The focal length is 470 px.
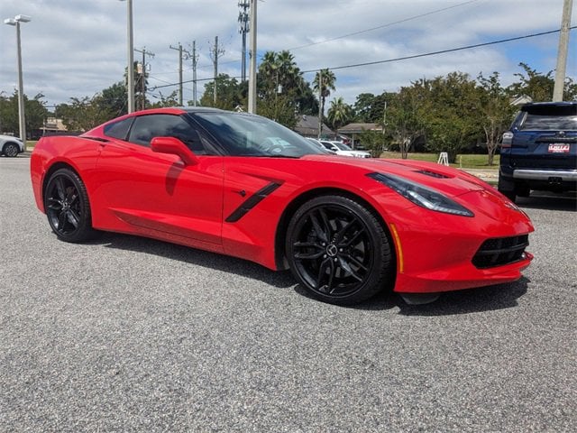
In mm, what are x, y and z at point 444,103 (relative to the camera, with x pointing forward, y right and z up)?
(36625, 11994, 8726)

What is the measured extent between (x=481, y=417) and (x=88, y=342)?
75.1 inches

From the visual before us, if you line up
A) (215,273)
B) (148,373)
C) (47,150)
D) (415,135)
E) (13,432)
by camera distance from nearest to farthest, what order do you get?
(13,432)
(148,373)
(215,273)
(47,150)
(415,135)

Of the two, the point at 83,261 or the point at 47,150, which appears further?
the point at 47,150

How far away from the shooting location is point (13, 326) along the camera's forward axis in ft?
8.81

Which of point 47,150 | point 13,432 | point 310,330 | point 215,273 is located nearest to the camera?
point 13,432

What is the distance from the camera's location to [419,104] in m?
31.8

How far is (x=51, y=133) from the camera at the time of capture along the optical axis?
5.36 metres

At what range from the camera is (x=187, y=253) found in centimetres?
425

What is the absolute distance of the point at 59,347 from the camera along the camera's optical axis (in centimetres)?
242

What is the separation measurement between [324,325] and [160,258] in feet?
6.35

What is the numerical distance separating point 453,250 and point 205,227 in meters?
1.74

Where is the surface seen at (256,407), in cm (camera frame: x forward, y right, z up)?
(191, -13, -77)

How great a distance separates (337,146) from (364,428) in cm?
2456

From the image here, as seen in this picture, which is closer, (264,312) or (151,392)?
(151,392)

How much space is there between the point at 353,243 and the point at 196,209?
1.26m

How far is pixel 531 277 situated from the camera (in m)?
3.64

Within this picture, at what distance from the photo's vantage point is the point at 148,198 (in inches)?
152

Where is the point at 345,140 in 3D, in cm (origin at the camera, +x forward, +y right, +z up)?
(6016, 725, 965)

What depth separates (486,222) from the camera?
9.13 feet

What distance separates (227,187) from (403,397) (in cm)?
190

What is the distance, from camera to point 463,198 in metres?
2.90

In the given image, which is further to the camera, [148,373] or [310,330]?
[310,330]
